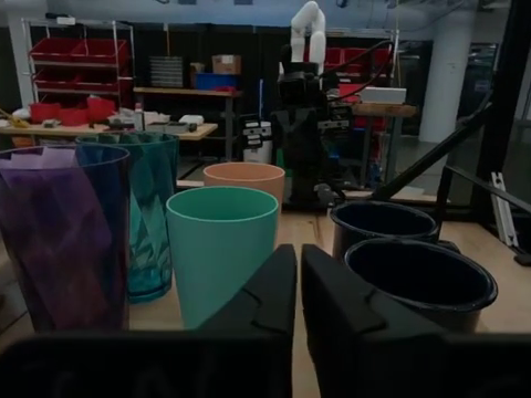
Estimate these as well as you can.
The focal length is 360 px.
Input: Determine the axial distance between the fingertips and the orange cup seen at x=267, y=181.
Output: Something like 0.21 m.
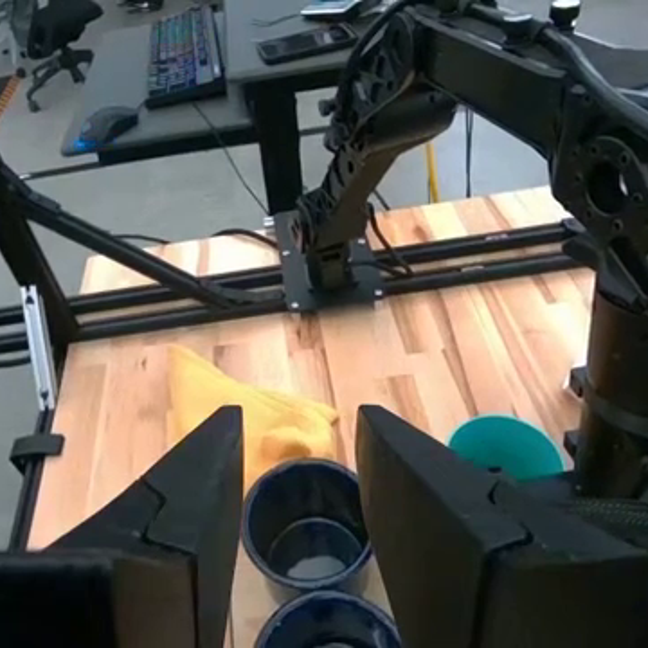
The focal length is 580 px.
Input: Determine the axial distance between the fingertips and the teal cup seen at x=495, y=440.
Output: Something like 0.27 m.
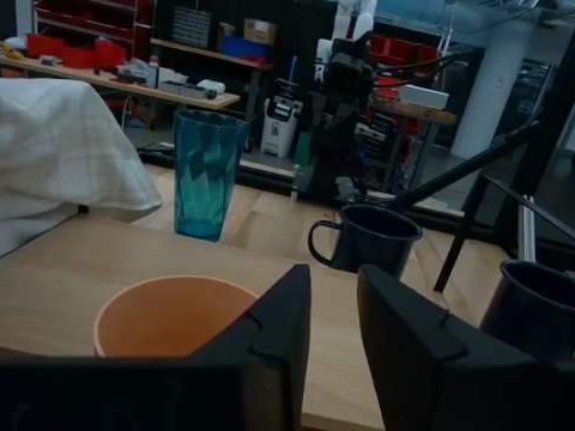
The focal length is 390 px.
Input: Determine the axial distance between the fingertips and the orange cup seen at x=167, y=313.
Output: Something like 0.08 m.
